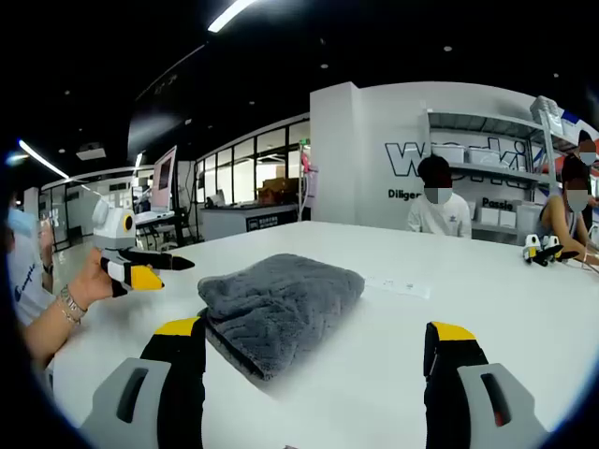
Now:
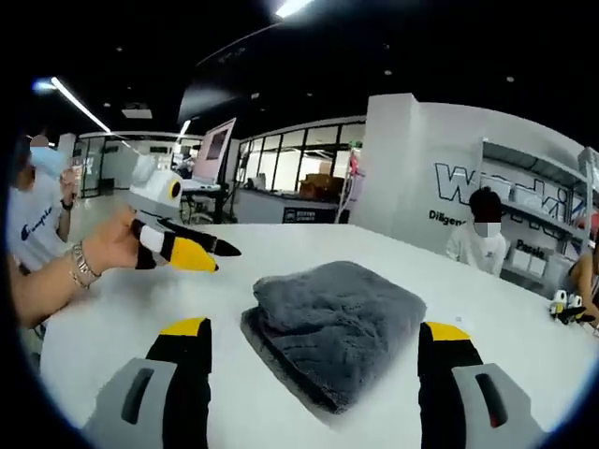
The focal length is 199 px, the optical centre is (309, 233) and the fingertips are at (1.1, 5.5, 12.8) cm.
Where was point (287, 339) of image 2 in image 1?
[225, 324]
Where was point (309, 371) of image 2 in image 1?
[239, 346]
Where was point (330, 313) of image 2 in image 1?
[257, 298]
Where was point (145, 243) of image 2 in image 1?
[112, 276]
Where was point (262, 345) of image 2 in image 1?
[212, 335]
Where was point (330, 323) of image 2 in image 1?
[257, 305]
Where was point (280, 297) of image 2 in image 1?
[218, 292]
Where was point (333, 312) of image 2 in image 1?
[259, 297]
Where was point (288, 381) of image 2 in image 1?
[232, 359]
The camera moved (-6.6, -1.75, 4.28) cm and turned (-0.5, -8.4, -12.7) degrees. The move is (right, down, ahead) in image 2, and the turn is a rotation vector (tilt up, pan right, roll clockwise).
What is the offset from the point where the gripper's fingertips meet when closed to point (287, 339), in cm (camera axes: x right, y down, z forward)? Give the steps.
In image 1: (225, 324)
Lens distortion: too large to triangulate
Depth ≈ 16.6 cm
Right of the camera ≈ -2.0 cm
Down from the camera ≈ 9.9 cm
From the fingertips = (right, down, depth) - fingertips = (-2.0, 9.9, 16.6) - (1.1, 5.5, 12.8) = (-3.1, 4.4, 3.8) cm
Between the fingers? no
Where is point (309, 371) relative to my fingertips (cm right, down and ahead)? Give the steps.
In image 1: (239, 346)
Lens distortion: too large to triangulate
Depth ≈ 13.4 cm
Right of the camera ≈ 0.0 cm
Down from the camera ≈ 11.4 cm
From the fingertips = (right, down, depth) - fingertips = (0.0, 11.4, 13.4) - (1.1, 5.5, 12.8) = (-1.1, 5.9, 0.6) cm
Between the fingers? no
